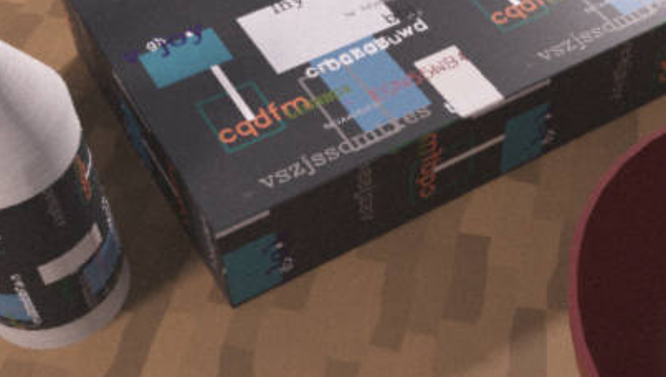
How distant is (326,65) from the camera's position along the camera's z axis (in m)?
0.465

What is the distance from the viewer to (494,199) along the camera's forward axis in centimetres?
48.4

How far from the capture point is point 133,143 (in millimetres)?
513

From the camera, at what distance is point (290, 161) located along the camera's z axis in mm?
431
